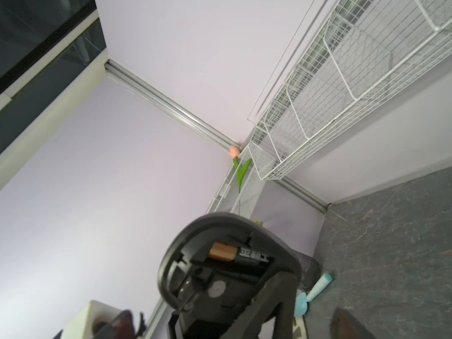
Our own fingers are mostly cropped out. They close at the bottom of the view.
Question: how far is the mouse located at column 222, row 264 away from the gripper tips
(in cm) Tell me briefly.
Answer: 3.2 cm in a straight line.

